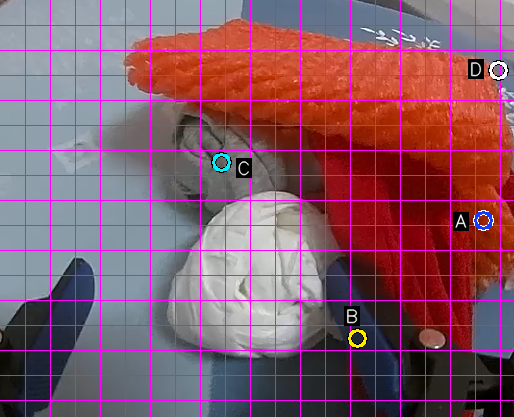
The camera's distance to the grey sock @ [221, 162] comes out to 134 millimetres.
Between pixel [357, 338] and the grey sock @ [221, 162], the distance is 78 millimetres.
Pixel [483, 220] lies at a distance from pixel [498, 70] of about 328 millimetres.
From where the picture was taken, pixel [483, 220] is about 111 millimetres away.
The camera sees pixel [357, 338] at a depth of 89 millimetres.
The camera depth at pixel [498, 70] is 331 millimetres.
